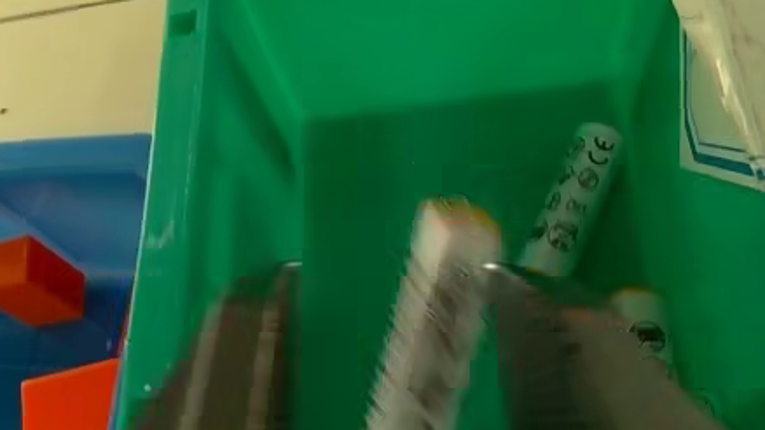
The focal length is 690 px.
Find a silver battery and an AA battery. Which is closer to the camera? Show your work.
Silver battery: at (572, 205), depth: about 18.1 cm
AA battery: at (454, 240), depth: about 11.1 cm
Depths: 11.1 < 18.1
Closer to the camera: AA battery
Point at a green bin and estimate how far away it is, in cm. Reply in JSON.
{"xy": [330, 117], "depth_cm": 21.9}
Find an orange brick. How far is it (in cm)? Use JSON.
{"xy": [16, 275], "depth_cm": 20.5}
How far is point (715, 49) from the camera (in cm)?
12.0
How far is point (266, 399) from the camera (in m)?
0.065
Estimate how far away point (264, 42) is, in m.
0.193
